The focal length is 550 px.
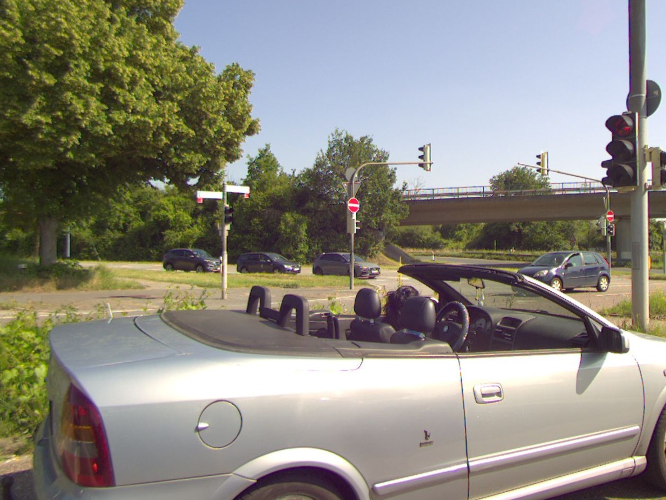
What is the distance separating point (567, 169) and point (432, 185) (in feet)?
82.5

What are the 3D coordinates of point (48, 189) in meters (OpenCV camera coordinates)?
(-10.67, -2.21, 21.52)

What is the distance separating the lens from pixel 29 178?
22.5 metres

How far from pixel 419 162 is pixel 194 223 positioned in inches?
1290

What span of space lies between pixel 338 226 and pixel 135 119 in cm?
3439

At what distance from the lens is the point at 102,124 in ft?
57.2

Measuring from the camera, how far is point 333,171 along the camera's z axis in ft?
171

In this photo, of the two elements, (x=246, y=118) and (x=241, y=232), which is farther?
(x=241, y=232)

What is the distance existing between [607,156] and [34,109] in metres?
15.7

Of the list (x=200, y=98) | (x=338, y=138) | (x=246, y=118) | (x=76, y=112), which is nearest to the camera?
(x=76, y=112)

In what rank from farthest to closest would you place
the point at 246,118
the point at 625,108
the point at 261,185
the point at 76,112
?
1. the point at 261,185
2. the point at 246,118
3. the point at 76,112
4. the point at 625,108

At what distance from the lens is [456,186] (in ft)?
177

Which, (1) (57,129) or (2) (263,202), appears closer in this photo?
(1) (57,129)

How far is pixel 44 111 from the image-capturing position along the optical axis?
54.3ft

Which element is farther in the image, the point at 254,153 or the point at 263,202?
the point at 254,153

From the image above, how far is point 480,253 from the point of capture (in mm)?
71423

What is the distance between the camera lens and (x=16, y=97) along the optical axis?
16711 millimetres

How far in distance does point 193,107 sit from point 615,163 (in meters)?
15.1

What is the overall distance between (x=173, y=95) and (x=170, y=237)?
117ft

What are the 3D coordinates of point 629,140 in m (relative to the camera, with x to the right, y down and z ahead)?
(4.52, -1.60, 8.12)

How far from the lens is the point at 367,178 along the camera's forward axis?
46.9 m

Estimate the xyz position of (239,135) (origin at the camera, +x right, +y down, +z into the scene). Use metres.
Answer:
(-3.58, -4.25, 21.49)

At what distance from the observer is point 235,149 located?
21.9 meters
